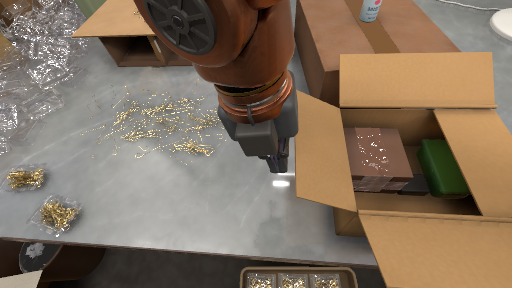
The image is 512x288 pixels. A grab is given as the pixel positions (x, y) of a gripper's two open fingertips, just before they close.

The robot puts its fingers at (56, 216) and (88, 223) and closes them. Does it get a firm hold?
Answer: No

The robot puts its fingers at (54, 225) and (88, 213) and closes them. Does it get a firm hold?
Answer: No

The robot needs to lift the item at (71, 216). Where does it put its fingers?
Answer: [[62, 234], [78, 205]]

